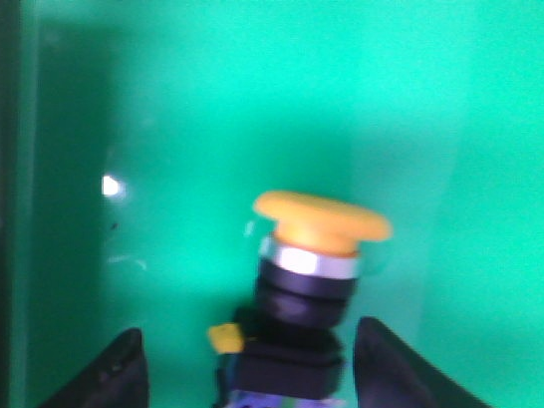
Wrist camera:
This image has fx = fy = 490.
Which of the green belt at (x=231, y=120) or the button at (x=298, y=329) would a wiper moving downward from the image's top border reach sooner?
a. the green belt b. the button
a
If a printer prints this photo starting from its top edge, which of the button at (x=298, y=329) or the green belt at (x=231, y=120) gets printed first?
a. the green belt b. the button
a
